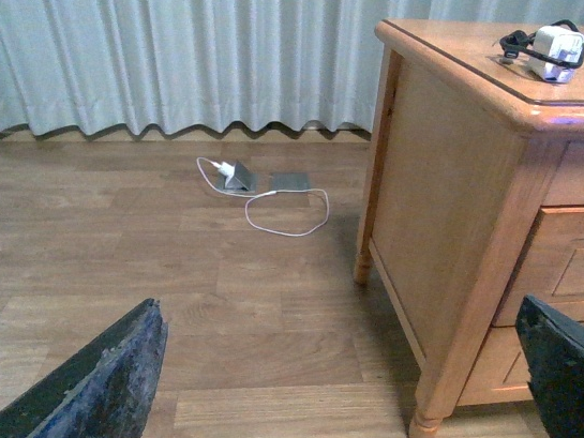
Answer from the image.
> What's the 3D distance the surface at (5, 197) to the surface at (179, 47)? Use m. Number only.
0.72
> What's the 3D distance the surface at (551, 344) to the surface at (278, 91)? Use m. Number only.
1.58
> What's the 3D distance the surface at (466, 238) to the surface at (36, 155)? Use m. Number only.
1.47
